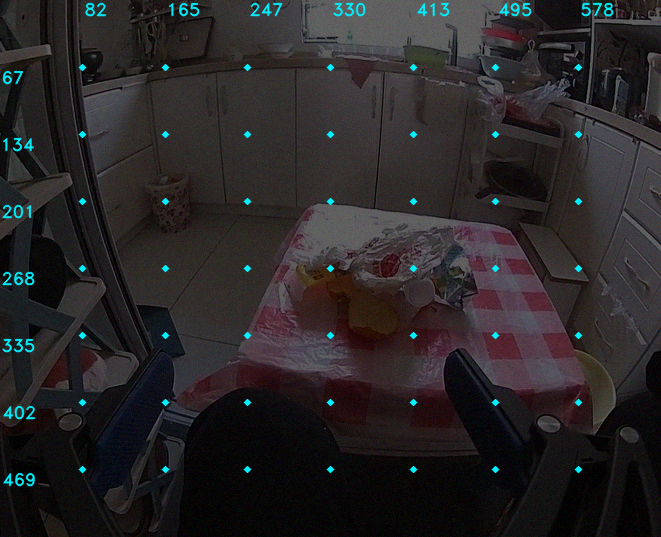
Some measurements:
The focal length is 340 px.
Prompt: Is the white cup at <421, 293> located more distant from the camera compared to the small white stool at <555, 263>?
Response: No.

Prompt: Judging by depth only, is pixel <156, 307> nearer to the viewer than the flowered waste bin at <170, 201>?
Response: Yes.

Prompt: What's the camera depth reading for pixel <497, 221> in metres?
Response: 1.30

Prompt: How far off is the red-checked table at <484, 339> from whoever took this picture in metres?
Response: 0.45

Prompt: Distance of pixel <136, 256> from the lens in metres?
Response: 1.33

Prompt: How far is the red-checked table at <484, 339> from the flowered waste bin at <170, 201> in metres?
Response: 1.45

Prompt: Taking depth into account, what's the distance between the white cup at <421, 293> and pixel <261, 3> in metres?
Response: 1.93

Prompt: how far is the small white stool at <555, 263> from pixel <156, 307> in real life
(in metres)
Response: 1.39

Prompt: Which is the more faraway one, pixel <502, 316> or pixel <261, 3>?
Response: pixel <261, 3>

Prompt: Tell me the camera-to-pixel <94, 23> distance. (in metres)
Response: 1.21

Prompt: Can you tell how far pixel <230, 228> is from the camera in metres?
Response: 1.57

